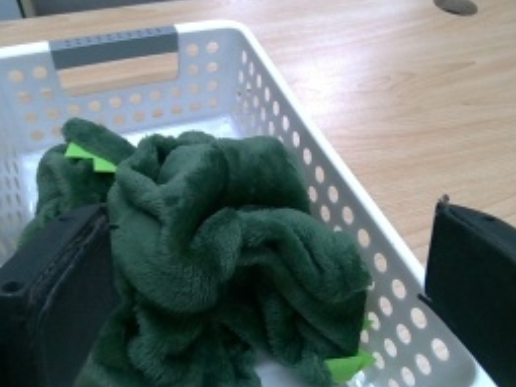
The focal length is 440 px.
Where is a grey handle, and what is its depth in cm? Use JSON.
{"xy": [92, 49], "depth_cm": 27.0}
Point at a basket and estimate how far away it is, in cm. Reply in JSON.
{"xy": [193, 100], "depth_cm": 32.1}
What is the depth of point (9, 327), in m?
0.064
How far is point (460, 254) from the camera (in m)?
0.087
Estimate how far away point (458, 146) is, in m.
0.339
